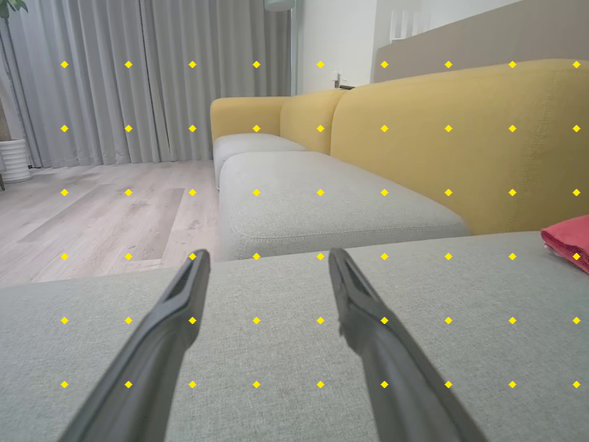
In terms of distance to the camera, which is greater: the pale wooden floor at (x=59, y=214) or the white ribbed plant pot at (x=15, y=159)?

white ribbed plant pot

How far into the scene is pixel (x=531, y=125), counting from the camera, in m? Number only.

0.646

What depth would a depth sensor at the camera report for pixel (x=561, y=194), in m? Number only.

0.679

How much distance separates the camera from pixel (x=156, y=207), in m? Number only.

1.803

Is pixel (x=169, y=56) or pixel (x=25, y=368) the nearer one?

pixel (x=25, y=368)

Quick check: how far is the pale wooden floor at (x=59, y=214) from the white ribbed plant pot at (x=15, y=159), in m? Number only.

1.339

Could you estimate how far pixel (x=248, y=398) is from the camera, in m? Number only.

0.197

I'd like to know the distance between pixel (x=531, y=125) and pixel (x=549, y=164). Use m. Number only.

0.089

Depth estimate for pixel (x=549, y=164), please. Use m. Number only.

0.650

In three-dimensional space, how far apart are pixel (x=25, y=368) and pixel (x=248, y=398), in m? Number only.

0.187

